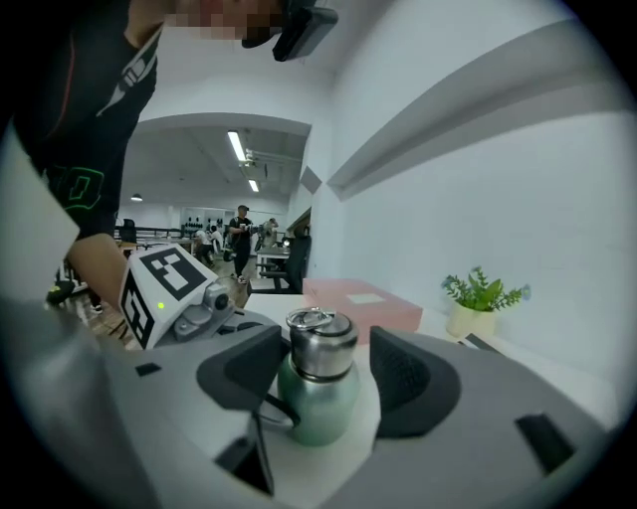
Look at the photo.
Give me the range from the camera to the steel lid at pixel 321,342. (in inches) 3.3
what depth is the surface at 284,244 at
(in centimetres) 254.1
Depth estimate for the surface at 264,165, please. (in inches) 139.3
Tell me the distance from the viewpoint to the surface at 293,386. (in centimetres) 8.8
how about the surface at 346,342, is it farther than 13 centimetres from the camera No.
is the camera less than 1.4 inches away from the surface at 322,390 No.
